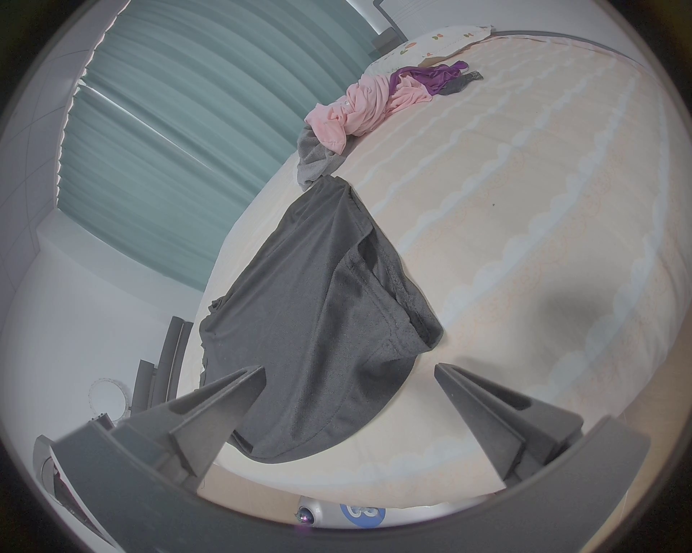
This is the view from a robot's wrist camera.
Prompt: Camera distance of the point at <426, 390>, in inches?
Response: 4.0 in

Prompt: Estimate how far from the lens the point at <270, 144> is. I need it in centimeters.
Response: 123.9 cm

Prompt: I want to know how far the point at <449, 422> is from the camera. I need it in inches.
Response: 3.3 in

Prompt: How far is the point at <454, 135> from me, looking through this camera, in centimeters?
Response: 18.4 cm

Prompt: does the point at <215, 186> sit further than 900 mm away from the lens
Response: yes

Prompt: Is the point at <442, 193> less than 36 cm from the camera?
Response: yes

